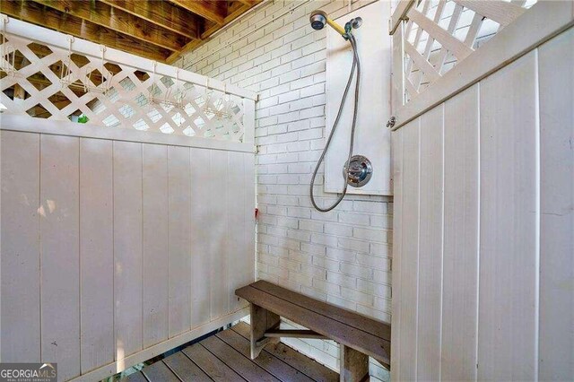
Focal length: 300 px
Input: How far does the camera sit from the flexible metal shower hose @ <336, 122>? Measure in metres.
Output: Roughly 1.695 m.
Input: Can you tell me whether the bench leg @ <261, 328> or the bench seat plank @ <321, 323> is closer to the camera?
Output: The bench seat plank.
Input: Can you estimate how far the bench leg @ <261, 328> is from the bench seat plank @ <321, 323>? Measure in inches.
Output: Roughly 21.2 in.
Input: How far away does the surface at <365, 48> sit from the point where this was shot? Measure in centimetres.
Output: Roughly 162.3 cm.
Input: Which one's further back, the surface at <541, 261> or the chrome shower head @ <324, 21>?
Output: The chrome shower head @ <324, 21>.
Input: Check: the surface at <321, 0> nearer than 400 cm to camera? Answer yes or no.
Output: Yes.
